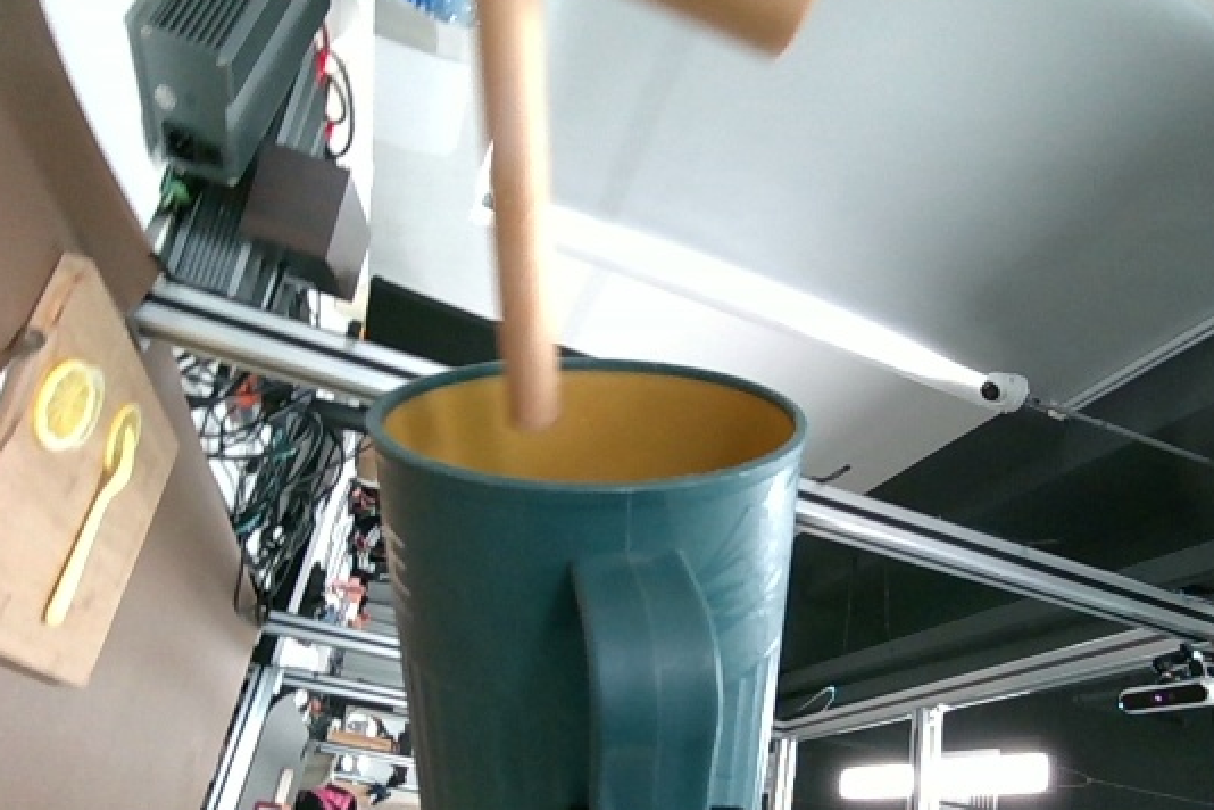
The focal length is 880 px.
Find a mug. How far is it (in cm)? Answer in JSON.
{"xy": [589, 569], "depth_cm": 13.1}
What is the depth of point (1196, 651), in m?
1.000
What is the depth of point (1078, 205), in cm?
290.0
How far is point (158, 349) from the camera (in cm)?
74.1
